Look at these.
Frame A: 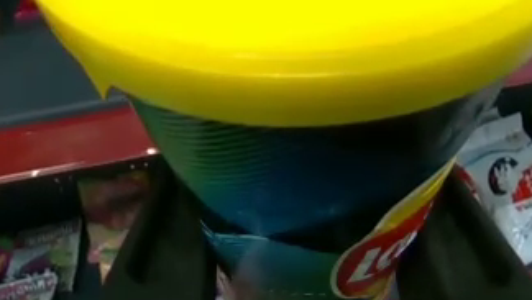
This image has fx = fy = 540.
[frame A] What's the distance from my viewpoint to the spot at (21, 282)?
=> 29.2 inches
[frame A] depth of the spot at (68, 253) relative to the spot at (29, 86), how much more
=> 14.6 inches
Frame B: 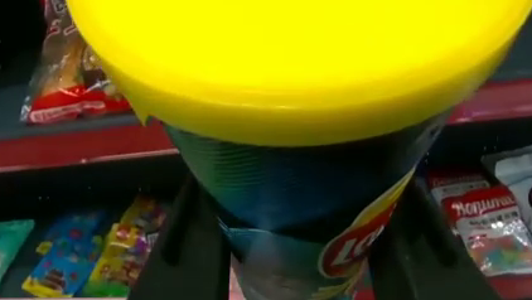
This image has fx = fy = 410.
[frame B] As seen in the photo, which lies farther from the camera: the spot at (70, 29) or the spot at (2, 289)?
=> the spot at (2, 289)
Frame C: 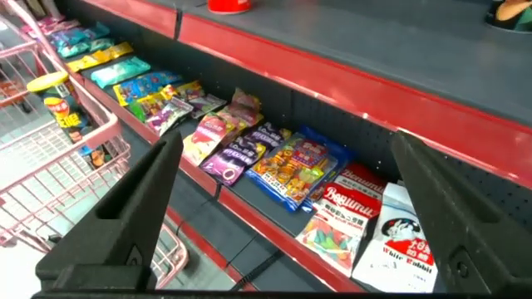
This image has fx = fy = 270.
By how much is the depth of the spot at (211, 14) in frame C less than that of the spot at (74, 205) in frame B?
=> 23.9 inches
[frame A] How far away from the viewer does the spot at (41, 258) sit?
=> 31.3 inches
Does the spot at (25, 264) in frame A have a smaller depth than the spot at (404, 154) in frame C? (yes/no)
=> no
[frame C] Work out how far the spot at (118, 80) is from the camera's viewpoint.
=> 42.2 inches
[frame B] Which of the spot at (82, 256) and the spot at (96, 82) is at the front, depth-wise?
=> the spot at (96, 82)
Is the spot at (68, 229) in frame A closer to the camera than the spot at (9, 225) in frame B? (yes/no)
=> yes
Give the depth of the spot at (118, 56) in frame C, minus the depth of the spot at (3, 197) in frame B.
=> 8.9 inches
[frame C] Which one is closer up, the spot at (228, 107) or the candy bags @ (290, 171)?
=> the candy bags @ (290, 171)
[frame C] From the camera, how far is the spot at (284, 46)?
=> 12.3 inches
